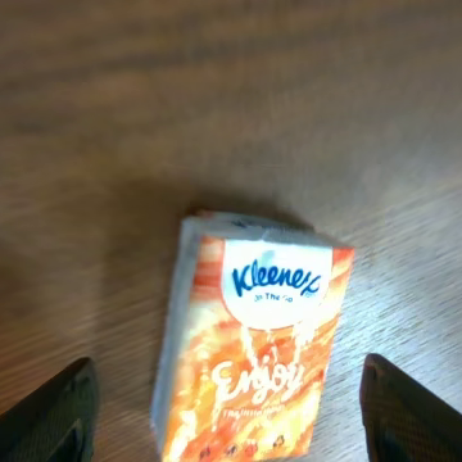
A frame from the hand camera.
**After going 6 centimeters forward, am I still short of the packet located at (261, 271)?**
No.

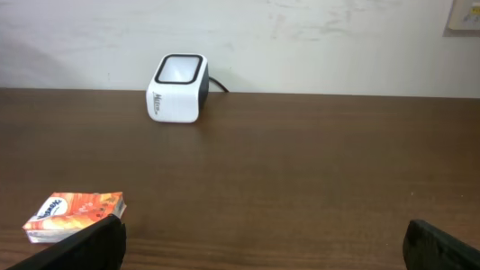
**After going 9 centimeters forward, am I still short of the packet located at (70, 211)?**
Yes.

